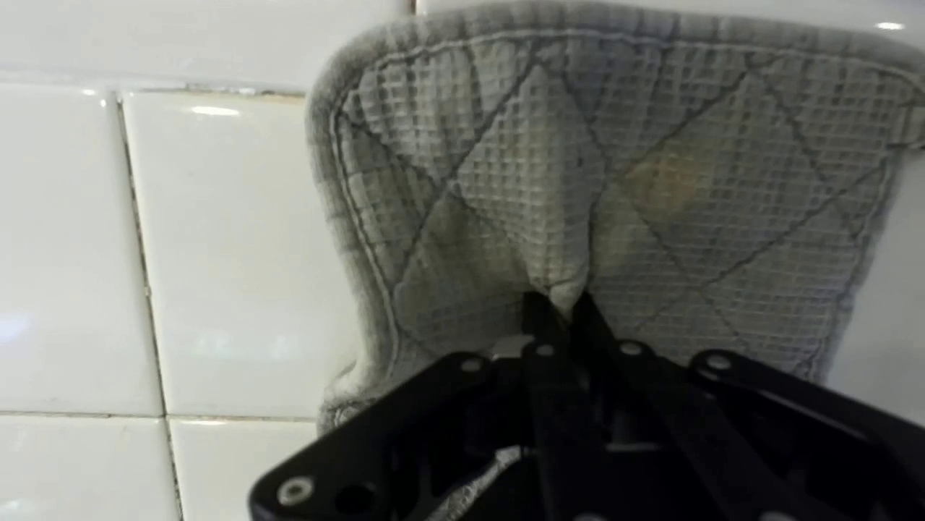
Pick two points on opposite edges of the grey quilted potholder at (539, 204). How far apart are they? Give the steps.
True size ≈ 17.3 cm
Edge pixels: (330, 225), (897, 169)
Size in the image = √((897 - 330)² + (225 - 169)²) = 570 px
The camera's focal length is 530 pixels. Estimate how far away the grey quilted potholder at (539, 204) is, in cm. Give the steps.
Depth = focal length · true size / size in the image = 530 · 17.3 / 570 = 16.1 cm
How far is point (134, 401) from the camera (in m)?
0.183
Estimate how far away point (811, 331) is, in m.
0.185
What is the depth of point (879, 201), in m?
0.166
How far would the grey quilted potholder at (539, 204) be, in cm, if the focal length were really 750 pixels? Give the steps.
Depth = focal length · true size / size in the image = 750 · 17.3 / 570 = 22.8 cm
